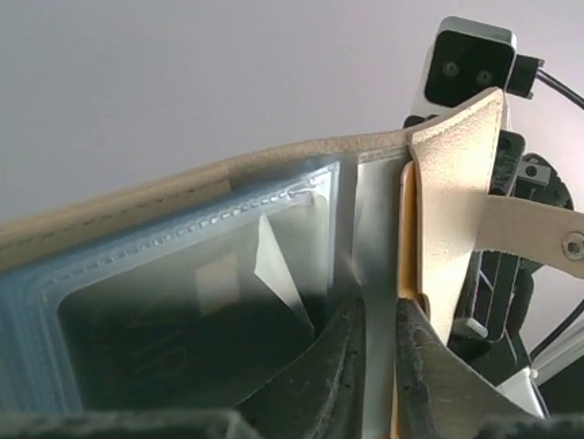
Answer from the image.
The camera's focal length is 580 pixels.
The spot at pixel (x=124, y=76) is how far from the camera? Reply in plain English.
Measured from the camera, the spot at pixel (x=124, y=76) is 655 mm away.

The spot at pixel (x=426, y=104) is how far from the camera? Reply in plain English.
Measured from the camera, the spot at pixel (x=426, y=104) is 307 mm away.

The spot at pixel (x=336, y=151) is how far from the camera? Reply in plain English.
Measured from the camera, the spot at pixel (x=336, y=151) is 125 mm away.

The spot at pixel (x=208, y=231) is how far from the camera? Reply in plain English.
Measured from the camera, the spot at pixel (x=208, y=231) is 108 mm away.

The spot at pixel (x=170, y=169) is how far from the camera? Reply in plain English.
Measured from the camera, the spot at pixel (x=170, y=169) is 691 mm away.

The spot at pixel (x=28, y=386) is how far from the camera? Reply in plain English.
Measured from the camera, the spot at pixel (x=28, y=386) is 96 mm away.

